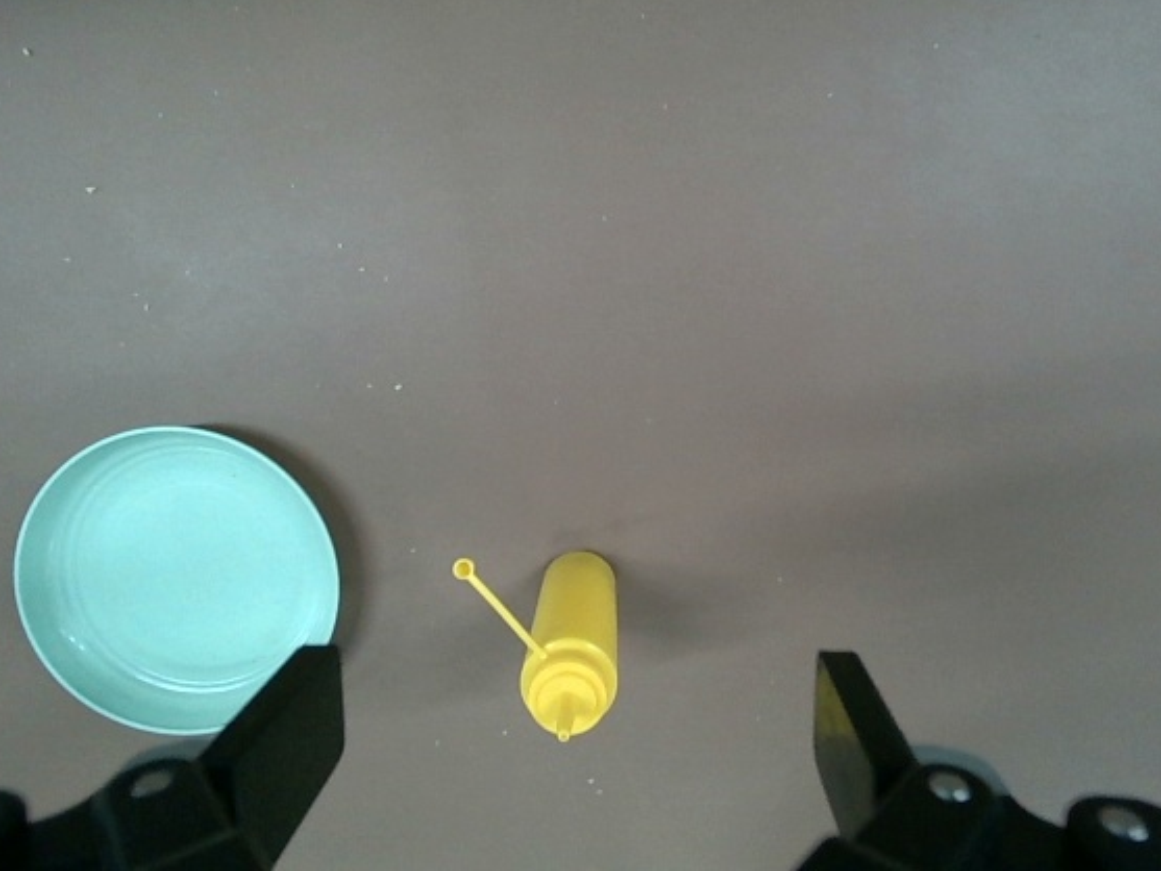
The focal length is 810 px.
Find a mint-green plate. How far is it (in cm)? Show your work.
Pixel: (174, 559)
Edges: (51, 669), (289, 477)
Apparent size = √((289 − 51)² + (669 − 477)²) = 306 px
Physical size ≈ 19.3 cm
Distance from the camera = focal length × physical size ÷ apparent size = 810 × 19.3 ÷ 306 = 51.1 cm
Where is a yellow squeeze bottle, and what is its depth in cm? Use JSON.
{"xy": [567, 674], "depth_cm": 38.5}
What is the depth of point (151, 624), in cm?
52.2
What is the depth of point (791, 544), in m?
0.533
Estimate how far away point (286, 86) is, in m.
0.495
